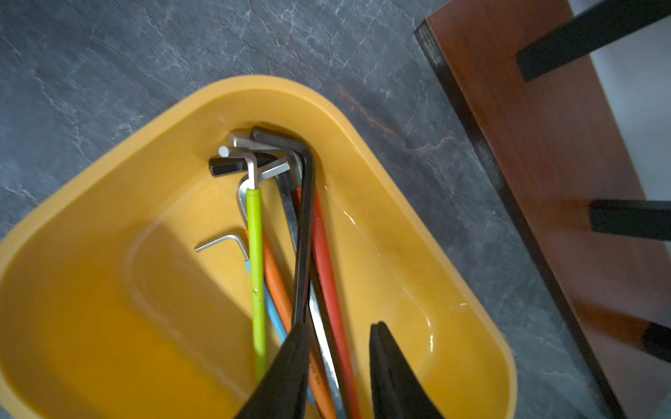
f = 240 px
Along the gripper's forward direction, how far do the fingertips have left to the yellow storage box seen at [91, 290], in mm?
21

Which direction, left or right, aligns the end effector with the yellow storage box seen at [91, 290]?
left

